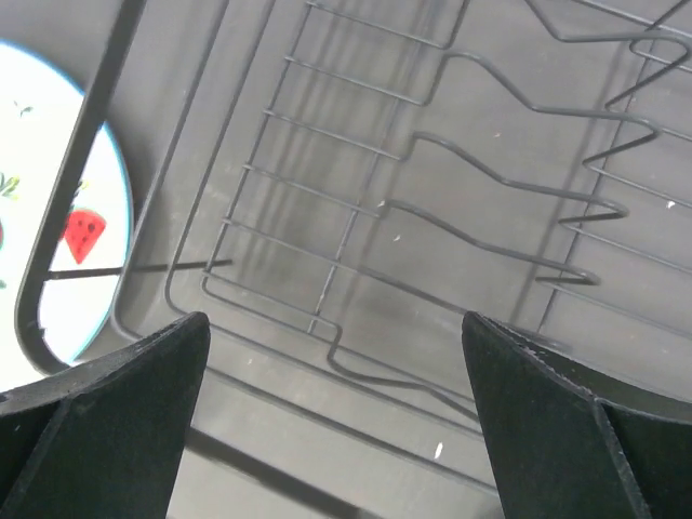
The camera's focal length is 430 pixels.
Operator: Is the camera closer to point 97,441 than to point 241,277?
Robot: Yes
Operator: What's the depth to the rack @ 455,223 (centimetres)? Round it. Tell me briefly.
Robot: About 23 cm from the camera.
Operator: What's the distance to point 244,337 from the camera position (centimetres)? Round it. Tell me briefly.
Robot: Point 244,337 sits about 25 cm away.
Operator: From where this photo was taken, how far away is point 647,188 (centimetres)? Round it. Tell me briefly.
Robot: The depth is 23 cm.
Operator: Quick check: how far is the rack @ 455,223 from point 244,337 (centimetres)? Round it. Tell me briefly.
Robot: I get 14 cm.
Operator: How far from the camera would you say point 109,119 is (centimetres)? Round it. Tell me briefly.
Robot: I'd say 25 cm.
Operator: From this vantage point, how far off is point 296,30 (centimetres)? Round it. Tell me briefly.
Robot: The camera is 24 cm from point 296,30.
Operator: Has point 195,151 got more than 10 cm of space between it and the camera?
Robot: Yes
